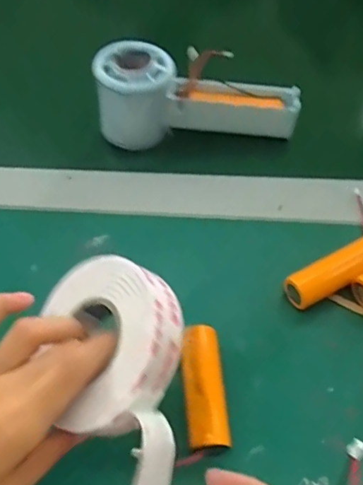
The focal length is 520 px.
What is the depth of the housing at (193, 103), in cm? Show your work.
Opposite edges: (96, 94), (300, 94)
True size ≈ 15.5 cm
Size in the image = 300 − 96 = 204 px
Depth = focal length × true size ÷ size in the image = 520 × 15.5 ÷ 204 = 39.5 cm
